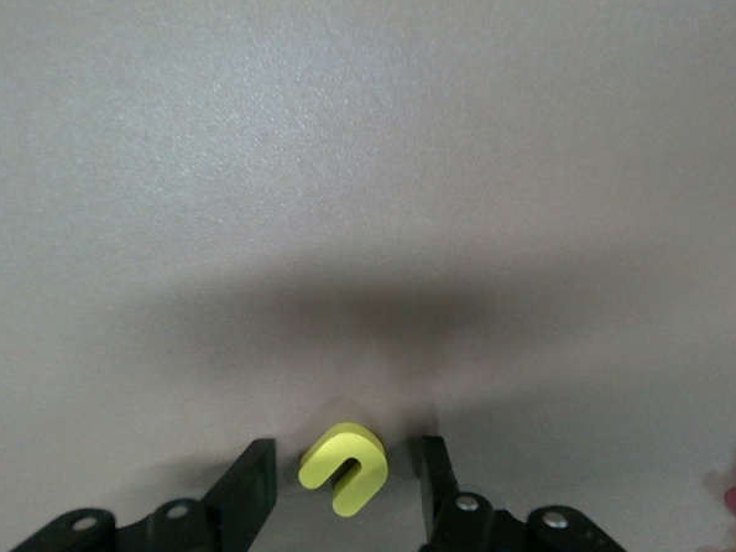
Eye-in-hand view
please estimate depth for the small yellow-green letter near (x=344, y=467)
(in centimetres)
15.4 centimetres
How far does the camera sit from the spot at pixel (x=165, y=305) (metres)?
0.143 metres
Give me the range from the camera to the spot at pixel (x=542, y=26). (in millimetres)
142 millimetres
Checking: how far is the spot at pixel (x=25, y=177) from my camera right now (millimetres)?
136 millimetres
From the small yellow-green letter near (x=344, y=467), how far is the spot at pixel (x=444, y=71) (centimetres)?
12.7 centimetres
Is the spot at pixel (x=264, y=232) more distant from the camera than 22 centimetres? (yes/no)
No
